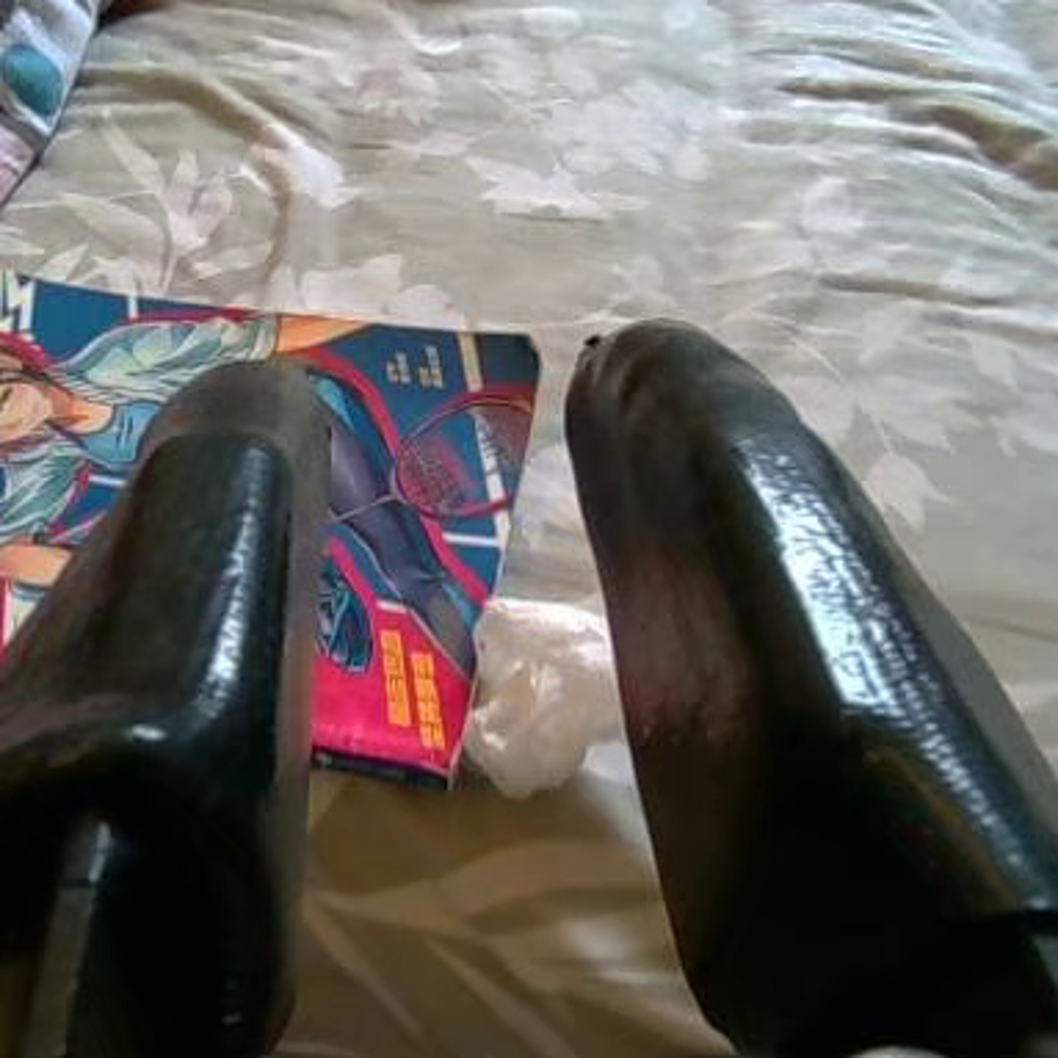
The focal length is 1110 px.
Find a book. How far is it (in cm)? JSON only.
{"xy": [87, 412], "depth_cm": 34.9}
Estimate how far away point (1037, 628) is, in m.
0.328
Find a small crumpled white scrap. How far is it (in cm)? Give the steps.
Location: (540, 697)
Endpoints: (535, 794), (559, 602)
Size in the image = √((559 - 535)² + (794 - 602)²) = 193 px
Actual size ≈ 5.5 cm
Distance = focal length · actual size / size in the image = 1110 · 5.5 / 193 = 31.6 cm
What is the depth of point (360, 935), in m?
0.298
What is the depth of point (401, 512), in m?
0.327
